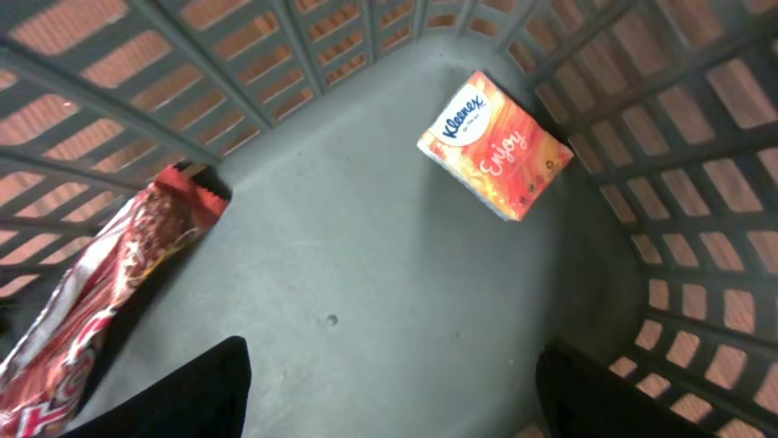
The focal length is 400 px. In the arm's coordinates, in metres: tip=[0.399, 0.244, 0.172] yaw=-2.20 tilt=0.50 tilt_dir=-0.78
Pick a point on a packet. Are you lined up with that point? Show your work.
Packet: at (484, 140)
Spot straight below the gripper: (370, 283)
Offset right in the picture ≈ 0.061 m
Offset up in the picture ≈ 0.083 m
Picture right, in the arm's axes = (cos(yaw), sin(yaw)) = (cos(-2.20), sin(-2.20)) = (-0.589, -0.808)
Picture up, in the arm's axes = (-sin(yaw), cos(yaw)) = (0.808, -0.589)
Move = offset right × picture right + offset up × picture up = 0.061 × (-0.589, -0.808) + 0.083 × (0.808, -0.589) = (0.031, -0.098) m
New position = tip + move = (0.399, 0.244) + (0.031, -0.098) = (0.430, 0.146) m
Distance to move = √(0.031² + (-0.098)²) = 0.103 m
Lined up (within 0.02 m)? 0.103 ≥ 0.02, so no
